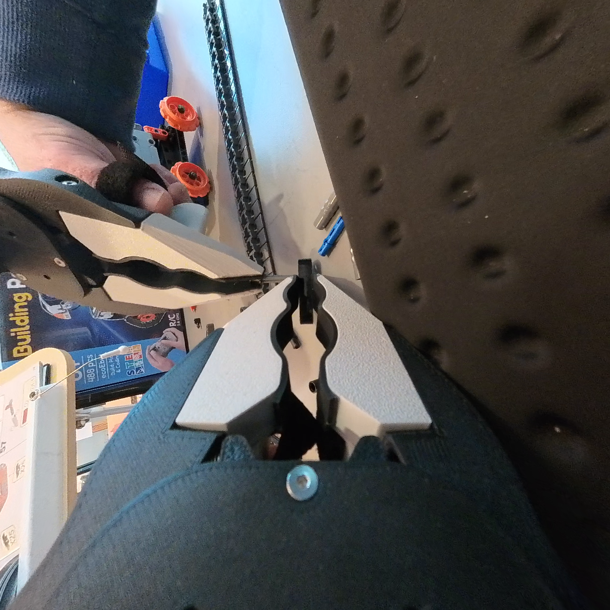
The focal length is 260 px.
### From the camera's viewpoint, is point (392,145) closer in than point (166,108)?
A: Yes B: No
A

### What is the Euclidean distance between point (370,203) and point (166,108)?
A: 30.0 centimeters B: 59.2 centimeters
A

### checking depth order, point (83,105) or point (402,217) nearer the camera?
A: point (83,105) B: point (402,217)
B

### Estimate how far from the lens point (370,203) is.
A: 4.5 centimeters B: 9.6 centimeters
B

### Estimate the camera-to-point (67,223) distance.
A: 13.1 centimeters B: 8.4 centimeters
A

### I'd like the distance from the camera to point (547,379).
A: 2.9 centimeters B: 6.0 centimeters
B

